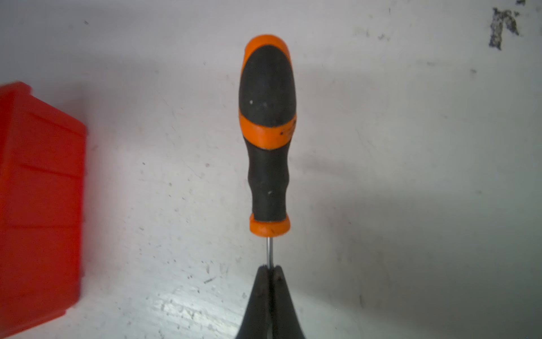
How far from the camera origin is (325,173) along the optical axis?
170 mm

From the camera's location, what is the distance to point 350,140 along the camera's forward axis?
0.175m

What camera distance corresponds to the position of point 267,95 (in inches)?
2.87

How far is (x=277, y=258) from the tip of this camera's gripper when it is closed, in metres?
0.067

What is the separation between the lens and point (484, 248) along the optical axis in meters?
0.140

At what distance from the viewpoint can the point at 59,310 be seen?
0.156 meters

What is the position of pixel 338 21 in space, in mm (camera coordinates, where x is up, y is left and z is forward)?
(150, -76, 211)

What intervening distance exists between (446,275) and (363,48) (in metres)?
0.201

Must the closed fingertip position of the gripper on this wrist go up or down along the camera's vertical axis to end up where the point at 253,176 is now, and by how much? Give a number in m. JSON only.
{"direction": "up", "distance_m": 0.046}

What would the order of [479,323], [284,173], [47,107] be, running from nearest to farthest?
[284,173]
[479,323]
[47,107]

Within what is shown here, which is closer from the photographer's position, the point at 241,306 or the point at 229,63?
the point at 241,306

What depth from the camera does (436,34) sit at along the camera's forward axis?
19.0cm

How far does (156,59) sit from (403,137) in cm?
28.4

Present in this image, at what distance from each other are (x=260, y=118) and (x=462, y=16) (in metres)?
0.261

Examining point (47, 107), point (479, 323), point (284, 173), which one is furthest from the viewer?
point (47, 107)

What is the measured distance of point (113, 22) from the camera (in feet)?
0.862

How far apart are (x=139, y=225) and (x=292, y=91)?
188 mm

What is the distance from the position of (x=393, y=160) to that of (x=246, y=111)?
14.7cm

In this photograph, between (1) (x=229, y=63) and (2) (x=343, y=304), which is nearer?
(2) (x=343, y=304)

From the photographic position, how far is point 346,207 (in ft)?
0.526

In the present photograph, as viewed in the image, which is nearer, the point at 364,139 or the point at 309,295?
the point at 309,295

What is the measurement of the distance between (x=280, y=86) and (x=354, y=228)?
129 mm

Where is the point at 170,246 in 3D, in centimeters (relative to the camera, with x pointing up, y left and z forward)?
(-6.8, 9.0, 17.2)

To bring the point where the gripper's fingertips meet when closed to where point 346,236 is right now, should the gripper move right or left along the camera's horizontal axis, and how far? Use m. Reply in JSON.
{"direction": "right", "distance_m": 0.063}

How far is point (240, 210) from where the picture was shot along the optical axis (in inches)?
6.76

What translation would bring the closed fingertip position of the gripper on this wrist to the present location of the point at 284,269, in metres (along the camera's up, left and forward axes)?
(-0.028, -0.013, 0.060)

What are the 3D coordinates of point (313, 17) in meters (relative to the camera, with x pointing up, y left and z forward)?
(0.160, -0.050, 0.217)
